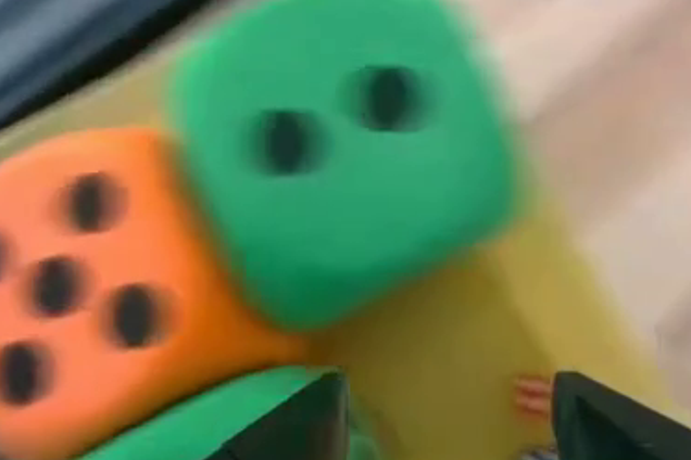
A speaker who always confuses left and right asks for 'the right one' of the dice at (87,319) and the bright green die at (351,160) in this picture. Which do they actually want, the bright green die at (351,160) or the dice at (87,319)?
the dice
If the dice at (87,319) slid steadily leftward across the picture while the bright green die at (351,160) stayed put, would their side-to-side gap shrink at first?
no
